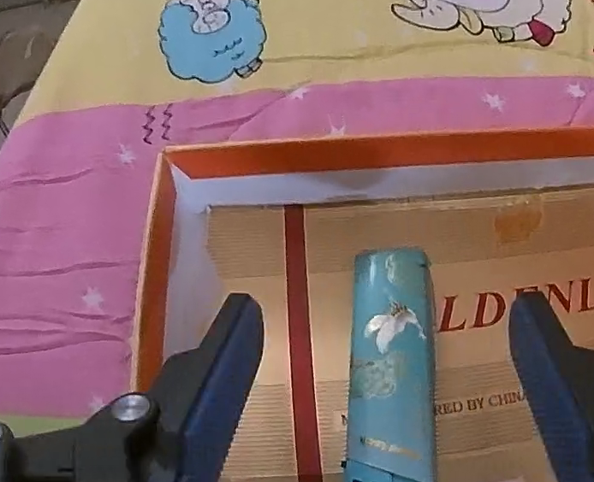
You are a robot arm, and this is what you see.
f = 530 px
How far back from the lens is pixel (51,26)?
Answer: It's 1489 mm away.
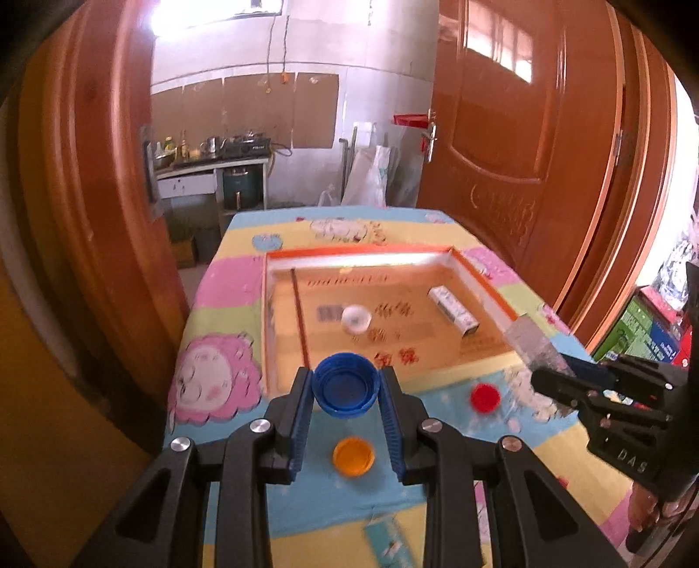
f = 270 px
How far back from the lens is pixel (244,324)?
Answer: It's 287 mm away.
